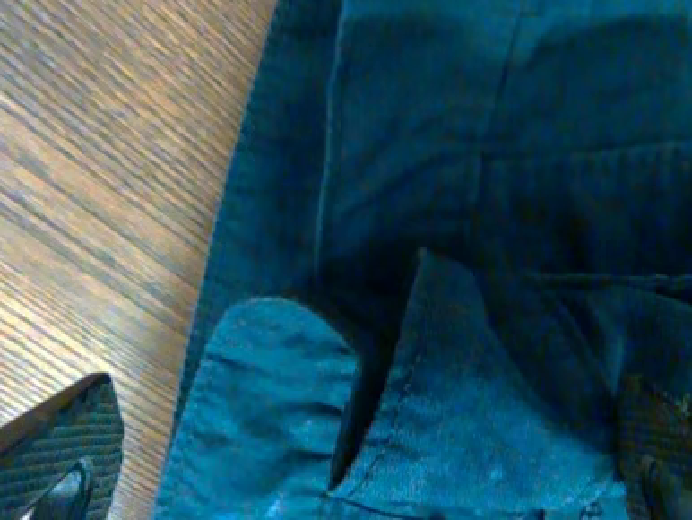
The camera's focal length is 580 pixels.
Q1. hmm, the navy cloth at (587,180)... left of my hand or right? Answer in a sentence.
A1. With respect to the fingers, the navy cloth at (587,180) is located on the right.

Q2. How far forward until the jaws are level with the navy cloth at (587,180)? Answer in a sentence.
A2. For the fingertips to be even with the navy cloth at (587,180), the arm must advance 7.8 cm.

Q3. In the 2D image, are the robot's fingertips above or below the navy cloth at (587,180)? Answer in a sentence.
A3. In the 2D image, the robot's fingertips are below the navy cloth at (587,180).

